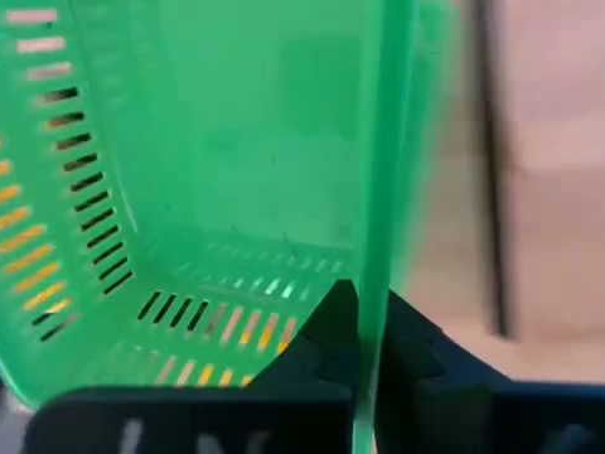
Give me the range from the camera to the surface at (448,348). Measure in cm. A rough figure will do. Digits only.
7
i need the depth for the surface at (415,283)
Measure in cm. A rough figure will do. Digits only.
42
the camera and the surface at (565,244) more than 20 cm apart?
yes
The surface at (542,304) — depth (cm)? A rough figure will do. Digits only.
37
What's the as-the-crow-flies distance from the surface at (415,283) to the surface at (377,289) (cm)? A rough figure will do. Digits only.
36
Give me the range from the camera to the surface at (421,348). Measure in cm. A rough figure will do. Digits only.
7
